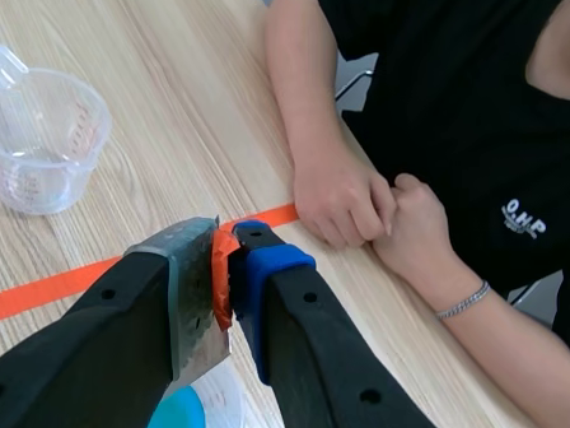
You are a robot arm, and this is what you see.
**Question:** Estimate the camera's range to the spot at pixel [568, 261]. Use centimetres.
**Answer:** about 56.9 centimetres

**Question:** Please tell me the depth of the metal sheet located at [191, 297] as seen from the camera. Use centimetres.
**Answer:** about 11.2 centimetres

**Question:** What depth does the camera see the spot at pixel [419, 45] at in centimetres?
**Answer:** about 59.3 centimetres

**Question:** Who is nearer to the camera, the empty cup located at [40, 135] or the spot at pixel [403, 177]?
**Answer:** the empty cup located at [40, 135]

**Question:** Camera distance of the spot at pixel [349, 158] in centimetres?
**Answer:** about 53.0 centimetres

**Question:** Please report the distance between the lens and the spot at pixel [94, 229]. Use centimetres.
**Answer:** about 42.0 centimetres

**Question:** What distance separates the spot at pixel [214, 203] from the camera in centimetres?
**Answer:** about 49.3 centimetres

